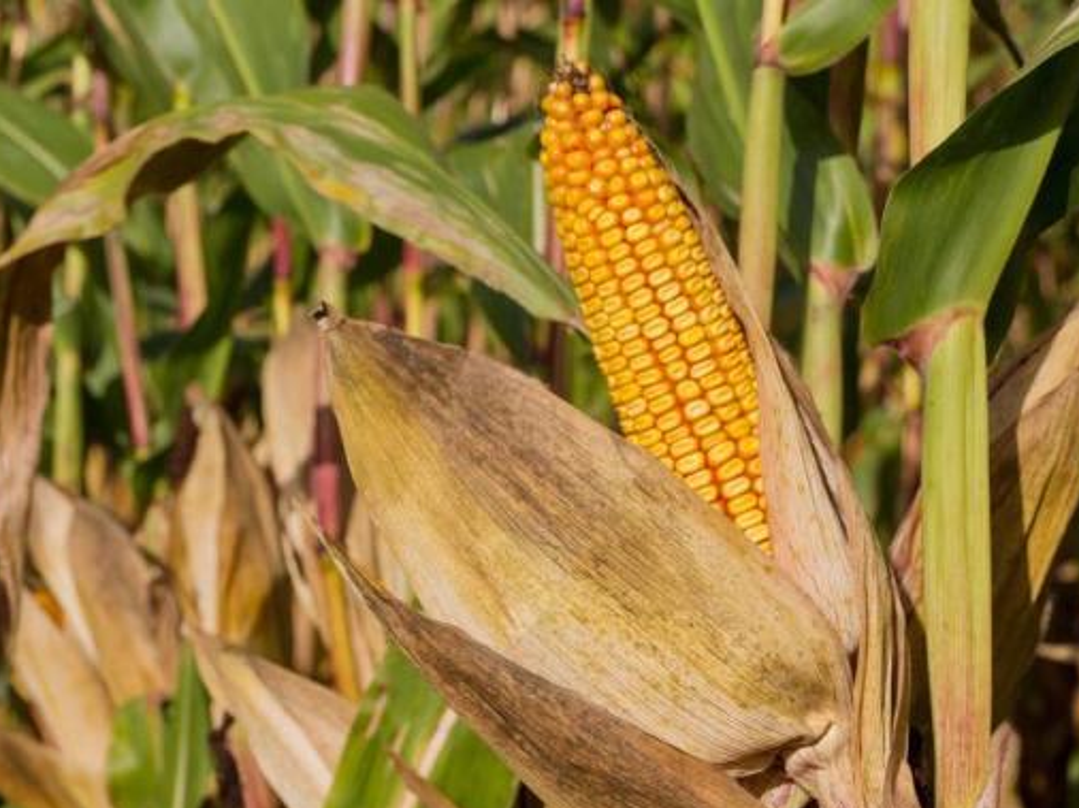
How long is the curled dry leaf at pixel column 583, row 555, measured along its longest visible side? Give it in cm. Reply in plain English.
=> Maybe 20.0cm.
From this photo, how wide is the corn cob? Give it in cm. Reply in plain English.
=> About 4.1cm.
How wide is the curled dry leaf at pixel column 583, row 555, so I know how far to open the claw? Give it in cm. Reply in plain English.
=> The curled dry leaf at pixel column 583, row 555: about 7.3cm.
